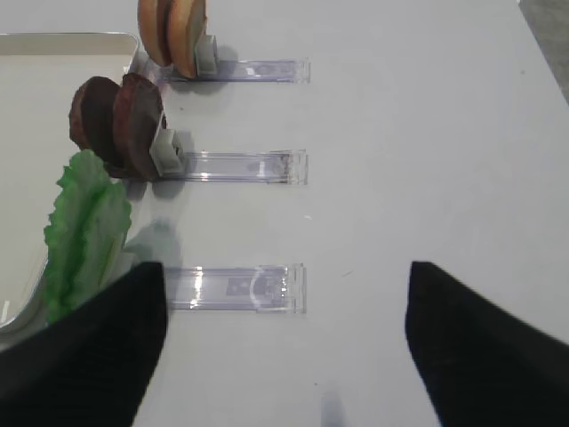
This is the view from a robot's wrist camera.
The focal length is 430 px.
Comparing pixel <48, 36> with pixel <517, 255>, the nearer to the camera is pixel <517, 255>.
Looking at pixel <336, 361> and the worktop at pixel <427, 134>, what sits nearer the lens is pixel <336, 361>.
The camera sees pixel <243, 148> at a depth of 41.0 centimeters.
In this image, the depth of pixel <86, 40> is roughly 47.4 centimeters.
